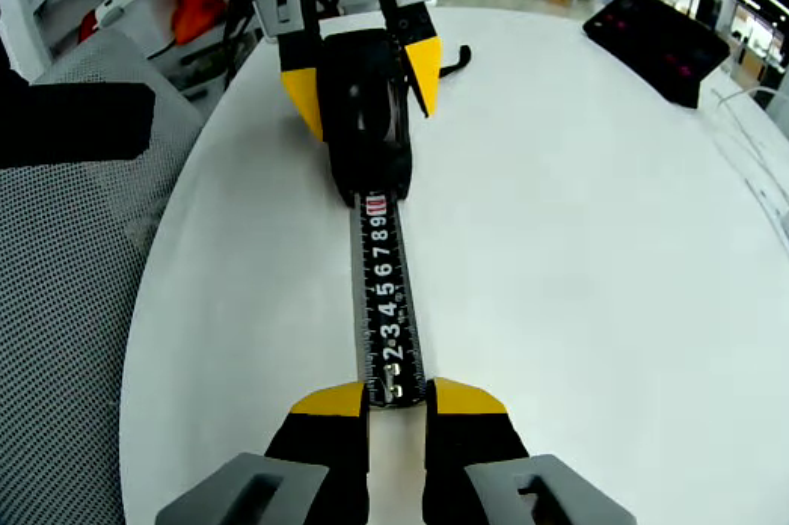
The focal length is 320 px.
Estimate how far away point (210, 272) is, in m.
0.170
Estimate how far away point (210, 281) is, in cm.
16.7
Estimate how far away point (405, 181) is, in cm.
18.4
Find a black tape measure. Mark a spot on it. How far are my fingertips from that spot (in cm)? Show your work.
Where the fingertips would meet: at (408, 368), depth: about 12.5 cm
Black tape measure: at (392, 374), depth: about 11.8 cm
Forward = object depth - fingertip depth = 11.8 - 12.5 = -0.7 cm
Right of the fingertips: about -0.7 cm
Down from the fingertips: about -0.1 cm
Distance = sqrt(forward^2 + right^2 + down^2) = sqrt((-0.7)^2 + (-0.7)^2 + (-0.1)^2) = 1.0 cm
